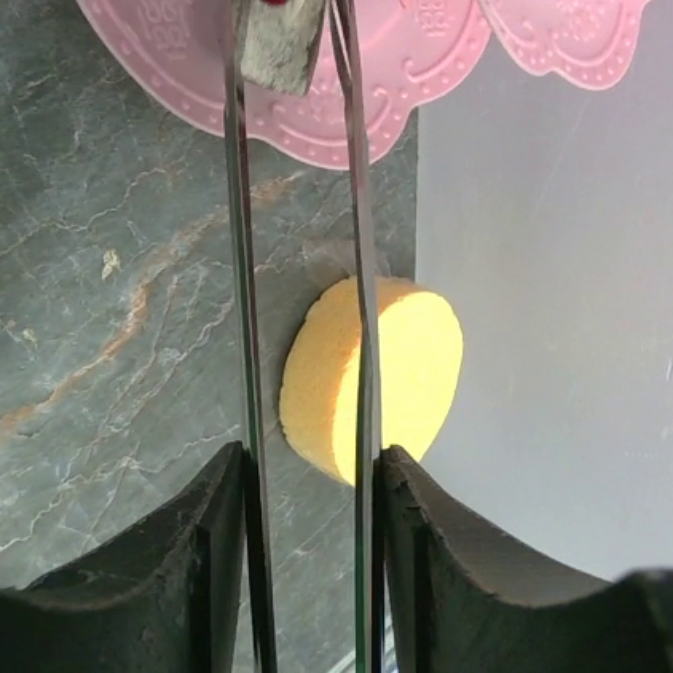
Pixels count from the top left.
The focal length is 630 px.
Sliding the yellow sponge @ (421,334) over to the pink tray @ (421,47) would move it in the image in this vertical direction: up.
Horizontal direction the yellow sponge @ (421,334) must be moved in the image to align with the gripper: left.
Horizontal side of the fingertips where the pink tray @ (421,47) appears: right
